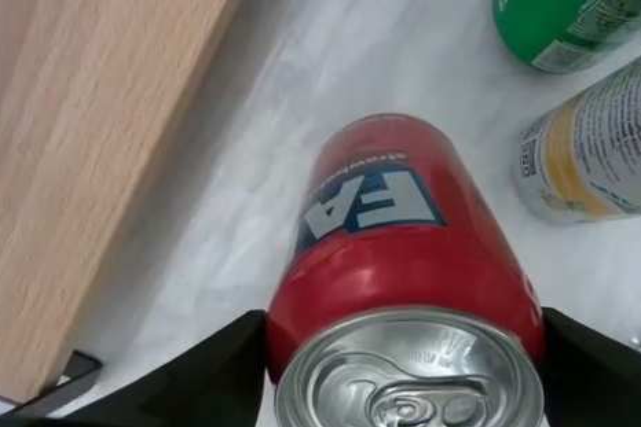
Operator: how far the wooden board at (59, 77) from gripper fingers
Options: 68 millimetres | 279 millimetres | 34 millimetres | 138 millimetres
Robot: 138 millimetres
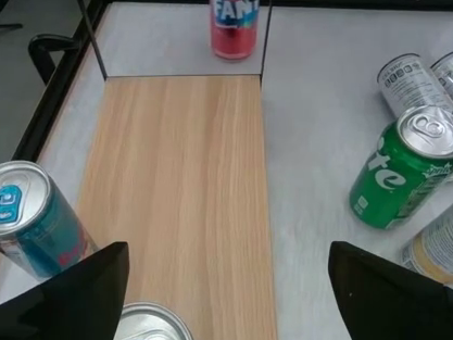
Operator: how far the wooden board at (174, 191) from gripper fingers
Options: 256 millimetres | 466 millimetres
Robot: 256 millimetres
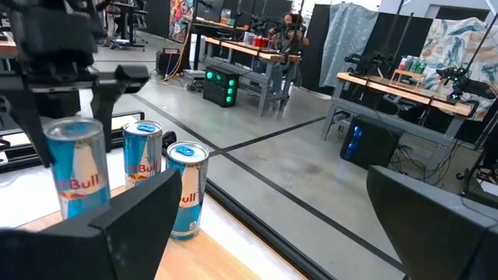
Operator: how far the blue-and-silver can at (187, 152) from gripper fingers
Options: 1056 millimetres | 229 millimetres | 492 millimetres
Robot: 229 millimetres
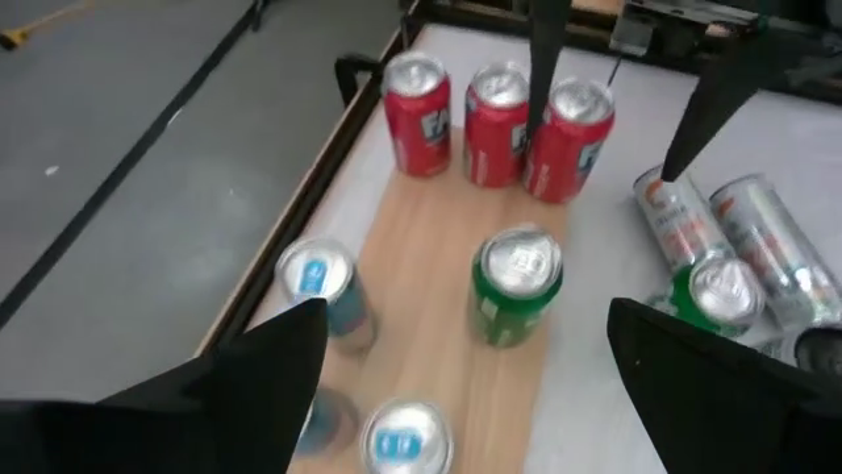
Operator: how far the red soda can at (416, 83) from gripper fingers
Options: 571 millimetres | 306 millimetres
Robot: 306 millimetres
